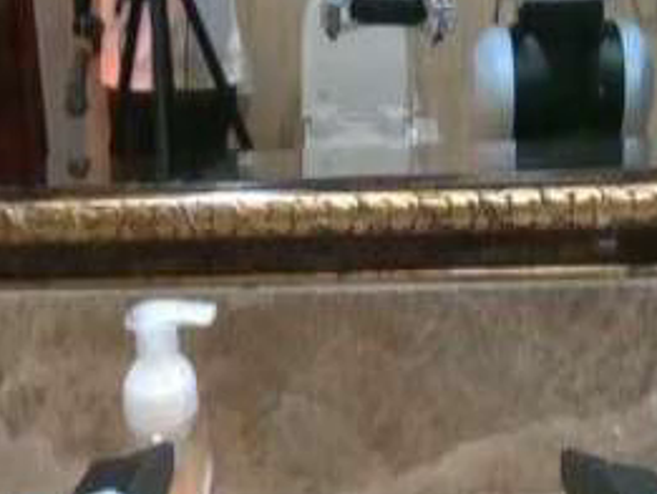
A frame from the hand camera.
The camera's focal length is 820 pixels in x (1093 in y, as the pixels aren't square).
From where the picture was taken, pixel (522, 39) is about 117.0 cm away.
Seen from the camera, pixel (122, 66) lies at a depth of 168.2 cm.
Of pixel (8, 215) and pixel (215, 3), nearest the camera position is pixel (8, 215).
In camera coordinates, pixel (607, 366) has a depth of 54.9 cm.
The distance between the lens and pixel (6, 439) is 59.6 cm.
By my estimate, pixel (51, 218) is 54.8 cm from the camera.
